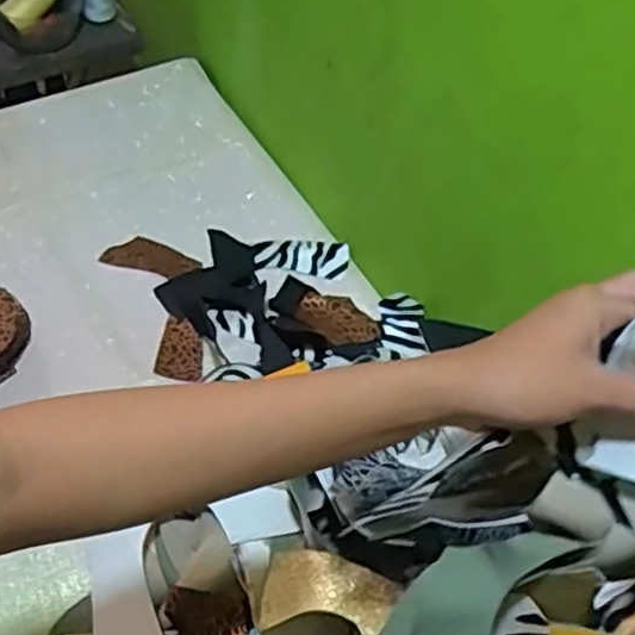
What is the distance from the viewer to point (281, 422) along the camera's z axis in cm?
35.9

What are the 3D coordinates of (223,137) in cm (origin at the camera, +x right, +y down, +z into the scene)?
(-11.7, -21.9, 95.2)

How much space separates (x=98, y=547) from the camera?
615 millimetres

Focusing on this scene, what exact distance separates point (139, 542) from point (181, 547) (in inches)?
1.36

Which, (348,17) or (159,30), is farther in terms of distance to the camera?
(159,30)

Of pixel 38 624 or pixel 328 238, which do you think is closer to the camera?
pixel 38 624

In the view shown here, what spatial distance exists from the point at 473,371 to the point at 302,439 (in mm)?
87

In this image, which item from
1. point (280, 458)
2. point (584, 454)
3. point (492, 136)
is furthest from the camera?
point (492, 136)

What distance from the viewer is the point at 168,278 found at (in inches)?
32.20

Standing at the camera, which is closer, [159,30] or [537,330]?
[537,330]

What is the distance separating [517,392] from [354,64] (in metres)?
0.461

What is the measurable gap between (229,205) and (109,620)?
479mm

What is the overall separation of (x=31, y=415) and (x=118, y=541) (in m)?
0.315

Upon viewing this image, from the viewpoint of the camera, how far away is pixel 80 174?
89.6cm

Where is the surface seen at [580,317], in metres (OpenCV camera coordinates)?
(0.125, 0.001, 0.394)

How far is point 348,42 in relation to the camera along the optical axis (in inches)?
28.99

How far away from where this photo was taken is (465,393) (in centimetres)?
37.7

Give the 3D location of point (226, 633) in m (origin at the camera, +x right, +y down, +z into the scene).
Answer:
(-0.065, 0.228, 0.547)

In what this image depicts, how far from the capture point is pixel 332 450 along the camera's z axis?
14.86 inches

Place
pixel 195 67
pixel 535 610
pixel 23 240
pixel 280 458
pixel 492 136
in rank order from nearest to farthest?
1. pixel 280 458
2. pixel 535 610
3. pixel 492 136
4. pixel 23 240
5. pixel 195 67

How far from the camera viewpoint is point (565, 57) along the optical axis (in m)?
0.553

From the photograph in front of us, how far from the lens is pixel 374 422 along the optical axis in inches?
14.80

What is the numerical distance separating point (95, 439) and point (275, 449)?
0.276ft
